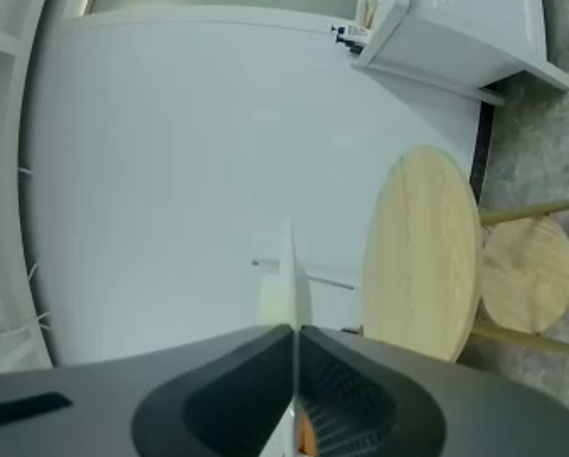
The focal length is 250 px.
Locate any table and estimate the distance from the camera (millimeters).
x=425, y=258, 458 millimetres
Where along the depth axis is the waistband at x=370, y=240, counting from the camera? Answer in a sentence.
I can't find the waistband in this picture.
